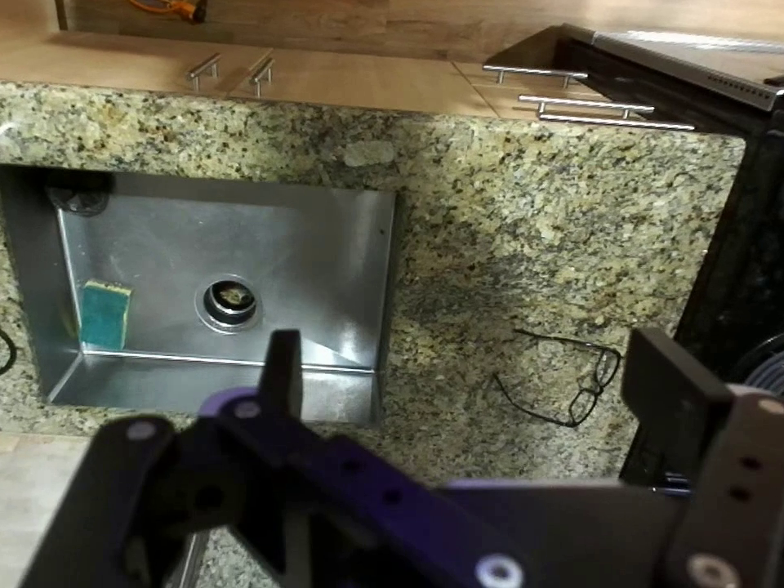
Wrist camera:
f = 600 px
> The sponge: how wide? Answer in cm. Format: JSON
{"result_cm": 8.0}
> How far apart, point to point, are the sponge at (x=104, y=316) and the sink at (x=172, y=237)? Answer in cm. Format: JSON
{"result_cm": 19.5}
